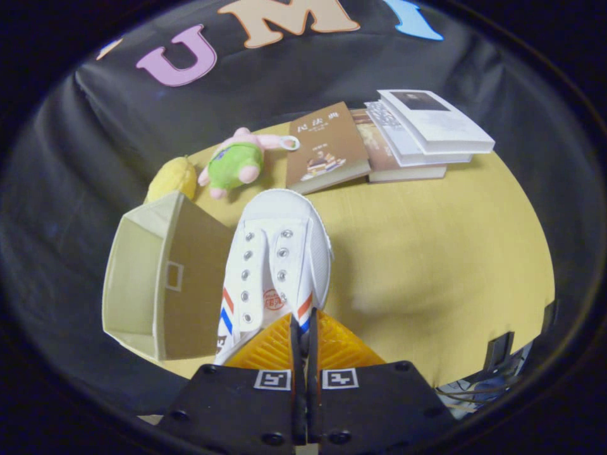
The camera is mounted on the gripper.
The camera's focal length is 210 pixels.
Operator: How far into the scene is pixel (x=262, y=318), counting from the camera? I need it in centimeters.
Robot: 12.4
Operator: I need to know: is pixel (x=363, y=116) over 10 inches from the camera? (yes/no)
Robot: yes
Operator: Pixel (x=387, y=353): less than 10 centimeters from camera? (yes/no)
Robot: no
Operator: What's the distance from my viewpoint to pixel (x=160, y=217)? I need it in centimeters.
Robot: 32.9
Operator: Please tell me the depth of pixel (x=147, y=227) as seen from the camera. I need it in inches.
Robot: 14.0
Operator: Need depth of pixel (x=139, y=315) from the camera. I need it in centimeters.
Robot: 28.2
